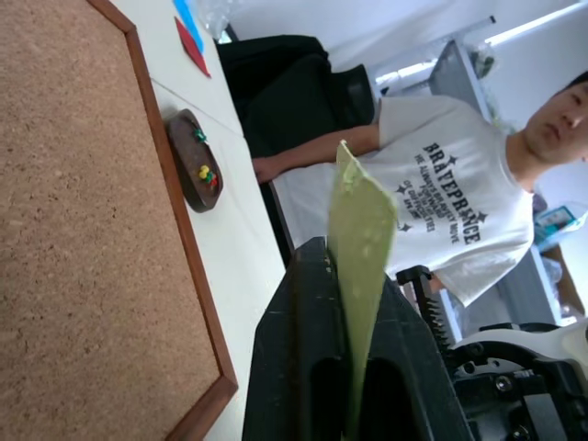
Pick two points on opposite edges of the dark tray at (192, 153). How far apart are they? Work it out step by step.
True size ≈ 9.4 cm
Edge pixels: (178, 112), (211, 209)
Size in pixels = sqrt((211 - 178)^2 + (209 - 112)^2) = 102 px
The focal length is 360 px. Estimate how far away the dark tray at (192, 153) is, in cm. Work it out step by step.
Distance from the camera = focal length * true size / size in pixels = 360 * 9.4 / 102 = 33.2 cm
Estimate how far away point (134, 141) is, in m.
0.241
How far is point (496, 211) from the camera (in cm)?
86.1
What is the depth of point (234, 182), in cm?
48.9
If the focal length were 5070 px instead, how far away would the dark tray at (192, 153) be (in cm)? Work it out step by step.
Distance from the camera = focal length * true size / size in pixels = 5070 * 9.4 / 102 = 467.2 cm
